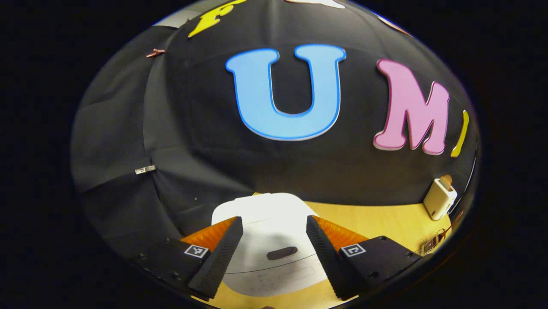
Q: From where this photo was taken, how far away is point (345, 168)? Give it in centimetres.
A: 33.3 cm.
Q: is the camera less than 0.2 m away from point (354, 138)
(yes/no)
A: No.
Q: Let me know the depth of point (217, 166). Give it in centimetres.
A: 45.0 cm.
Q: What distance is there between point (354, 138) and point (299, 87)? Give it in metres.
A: 0.178 m.
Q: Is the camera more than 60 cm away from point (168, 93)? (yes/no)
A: No.
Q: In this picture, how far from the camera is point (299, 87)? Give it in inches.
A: 9.7 in.
